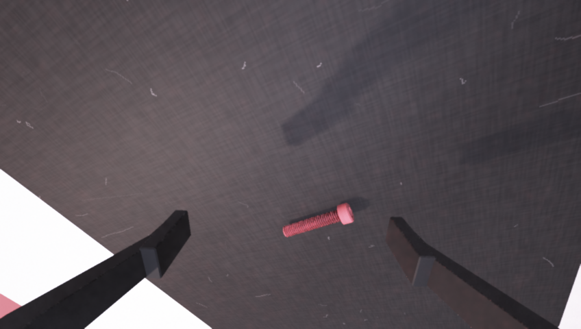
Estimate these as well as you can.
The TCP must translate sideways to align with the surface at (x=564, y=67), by 14 centimeters right.
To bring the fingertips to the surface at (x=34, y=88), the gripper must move 18 centimeters left, 7 centimeters up and 6 centimeters forward.
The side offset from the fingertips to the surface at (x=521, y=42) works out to 12 centimeters right.
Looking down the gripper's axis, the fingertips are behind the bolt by 5 centimeters.
